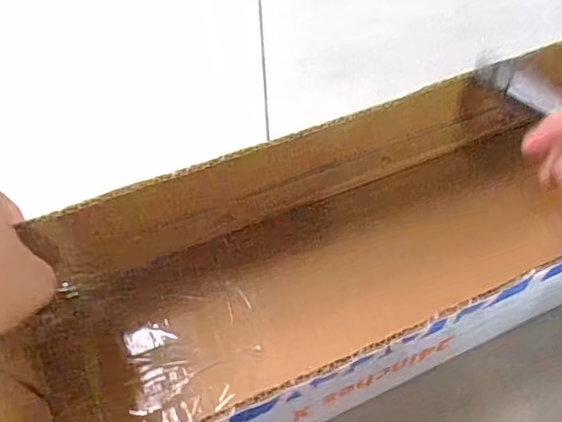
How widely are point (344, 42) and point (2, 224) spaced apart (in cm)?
36.3

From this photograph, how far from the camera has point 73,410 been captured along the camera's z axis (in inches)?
12.10

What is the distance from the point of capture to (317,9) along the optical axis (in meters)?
0.594

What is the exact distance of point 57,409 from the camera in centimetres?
30.2

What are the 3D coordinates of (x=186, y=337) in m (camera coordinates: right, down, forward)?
(-0.058, 0.084, 0.354)

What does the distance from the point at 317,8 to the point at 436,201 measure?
0.979 feet

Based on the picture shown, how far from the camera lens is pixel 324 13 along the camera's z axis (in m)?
0.585

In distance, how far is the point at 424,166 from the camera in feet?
1.243

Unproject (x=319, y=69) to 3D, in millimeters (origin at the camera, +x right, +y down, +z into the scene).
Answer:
(41, -125, 525)

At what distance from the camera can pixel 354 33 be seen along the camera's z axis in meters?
0.551

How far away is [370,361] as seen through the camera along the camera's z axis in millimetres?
254

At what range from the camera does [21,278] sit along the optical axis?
0.929ft

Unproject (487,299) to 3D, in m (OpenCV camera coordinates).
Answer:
(0.107, 0.045, 0.259)

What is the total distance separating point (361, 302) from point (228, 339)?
9.9cm

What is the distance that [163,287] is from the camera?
0.354 metres
